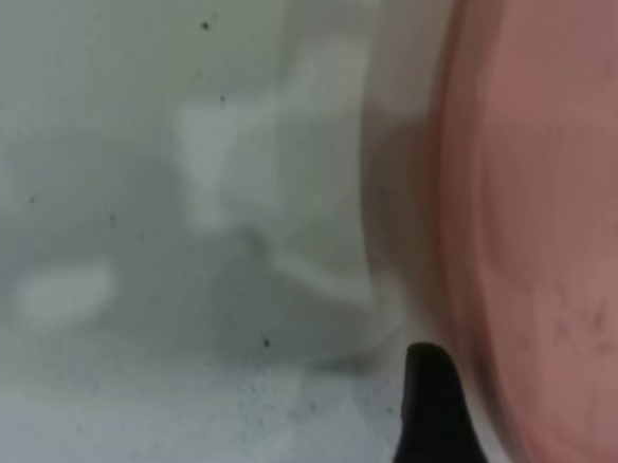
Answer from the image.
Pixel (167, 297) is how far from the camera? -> 11.6 cm
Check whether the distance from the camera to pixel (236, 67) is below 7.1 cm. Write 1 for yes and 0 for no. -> 0
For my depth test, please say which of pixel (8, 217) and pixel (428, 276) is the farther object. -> Pixel (428, 276)
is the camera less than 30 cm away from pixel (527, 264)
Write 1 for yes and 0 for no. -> 1
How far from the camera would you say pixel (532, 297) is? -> 14.9 cm
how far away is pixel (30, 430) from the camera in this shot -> 10.9 cm
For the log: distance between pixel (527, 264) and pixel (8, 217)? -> 10.6 cm
